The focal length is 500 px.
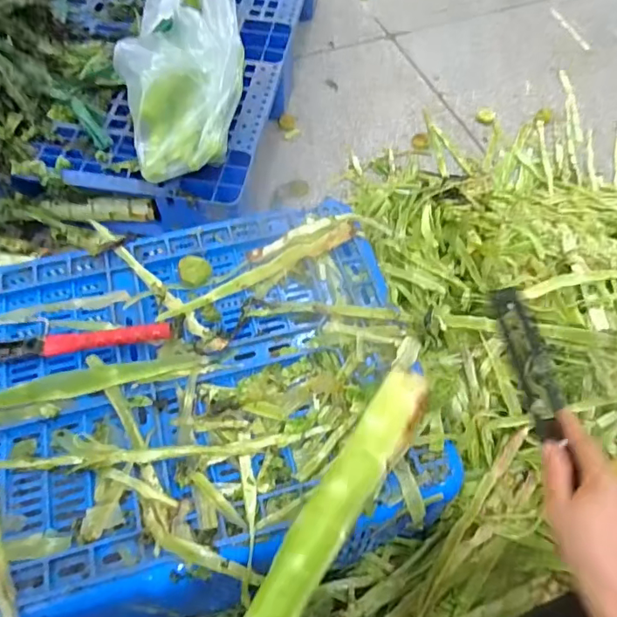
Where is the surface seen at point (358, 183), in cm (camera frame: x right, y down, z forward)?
(11.3, -27.8, 115.7)

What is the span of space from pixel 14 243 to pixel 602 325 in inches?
41.55

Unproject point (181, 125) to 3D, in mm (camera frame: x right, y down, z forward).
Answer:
(-221, -316, 900)

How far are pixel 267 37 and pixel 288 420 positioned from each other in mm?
1026

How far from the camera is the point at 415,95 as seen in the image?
4.357ft

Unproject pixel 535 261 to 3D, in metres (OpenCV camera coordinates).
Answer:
(0.328, -0.066, 0.729)

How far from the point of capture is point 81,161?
3.199 ft

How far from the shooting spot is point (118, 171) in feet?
3.169

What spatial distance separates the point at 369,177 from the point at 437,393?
30.16 inches

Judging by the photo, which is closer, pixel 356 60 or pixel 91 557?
pixel 91 557

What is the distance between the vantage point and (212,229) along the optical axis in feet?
2.036

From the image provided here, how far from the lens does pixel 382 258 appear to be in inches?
34.95

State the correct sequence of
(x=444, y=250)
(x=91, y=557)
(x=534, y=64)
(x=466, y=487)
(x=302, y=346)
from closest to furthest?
(x=91, y=557), (x=302, y=346), (x=466, y=487), (x=444, y=250), (x=534, y=64)

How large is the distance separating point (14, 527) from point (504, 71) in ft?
4.877

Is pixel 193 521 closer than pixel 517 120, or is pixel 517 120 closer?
pixel 193 521

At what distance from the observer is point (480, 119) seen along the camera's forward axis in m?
1.290

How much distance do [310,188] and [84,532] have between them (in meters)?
0.878

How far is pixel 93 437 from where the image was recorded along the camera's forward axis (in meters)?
0.489

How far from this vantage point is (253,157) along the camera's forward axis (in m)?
1.008

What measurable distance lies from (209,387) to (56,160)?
0.691 meters

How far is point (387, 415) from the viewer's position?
449mm

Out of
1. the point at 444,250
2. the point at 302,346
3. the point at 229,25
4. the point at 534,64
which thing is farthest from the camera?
the point at 534,64

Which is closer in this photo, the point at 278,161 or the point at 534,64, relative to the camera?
the point at 278,161
